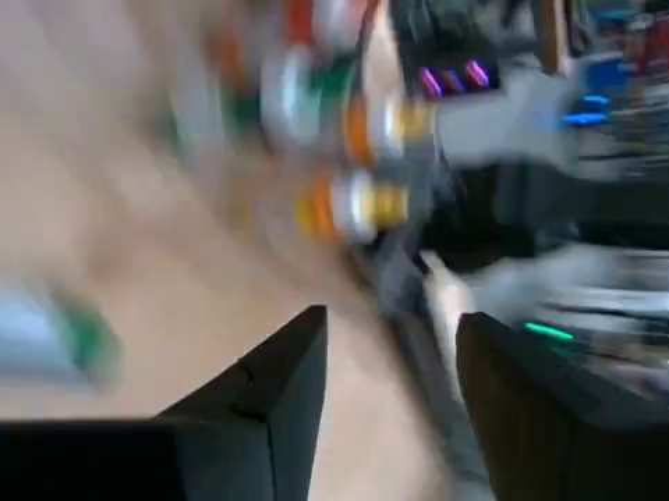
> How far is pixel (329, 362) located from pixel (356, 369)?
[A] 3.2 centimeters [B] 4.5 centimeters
B
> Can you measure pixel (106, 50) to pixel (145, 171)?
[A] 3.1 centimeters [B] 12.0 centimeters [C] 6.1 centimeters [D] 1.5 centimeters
C
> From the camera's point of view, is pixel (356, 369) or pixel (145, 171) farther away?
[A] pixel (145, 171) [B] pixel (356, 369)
B
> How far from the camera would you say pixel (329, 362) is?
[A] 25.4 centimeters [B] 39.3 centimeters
B
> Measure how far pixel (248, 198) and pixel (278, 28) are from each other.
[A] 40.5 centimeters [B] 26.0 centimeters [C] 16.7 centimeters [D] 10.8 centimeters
D
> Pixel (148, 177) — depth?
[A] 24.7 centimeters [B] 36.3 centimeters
A
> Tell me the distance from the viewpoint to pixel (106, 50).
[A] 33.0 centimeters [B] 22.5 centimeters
B
